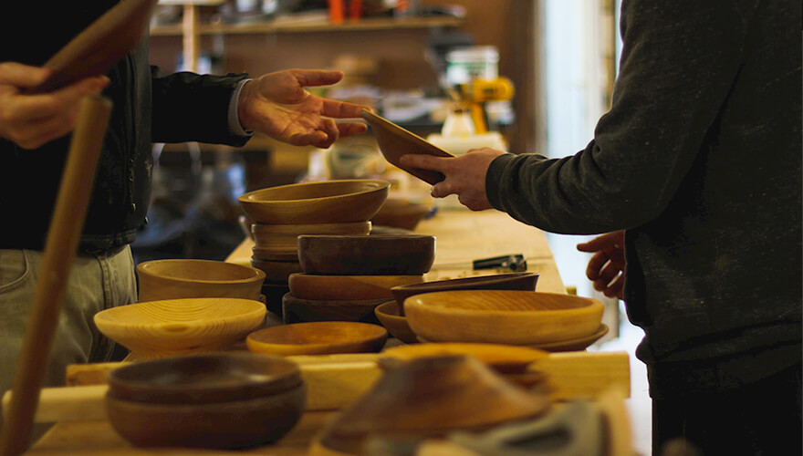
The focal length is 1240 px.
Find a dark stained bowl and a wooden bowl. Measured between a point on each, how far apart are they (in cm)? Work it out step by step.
Dark stained bowl: at (203, 378), depth ≈ 136.1 cm
Wooden bowl: at (208, 421), depth ≈ 124.4 cm
Difference in the image plane ≈ 3.7 cm
Depth difference = 136.1 - 124.4 = 11.7 cm
Straight-line distance = √(difference in the image plane² + depth difference²) = √(3.7² + 11.7²) = 12.3 cm
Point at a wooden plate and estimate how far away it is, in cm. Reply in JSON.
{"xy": [318, 337], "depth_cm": 166.0}
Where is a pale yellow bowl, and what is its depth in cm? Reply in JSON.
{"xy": [501, 316], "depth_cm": 141.5}
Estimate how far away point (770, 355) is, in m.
1.610
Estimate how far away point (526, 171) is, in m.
1.710
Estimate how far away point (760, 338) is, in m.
1.599
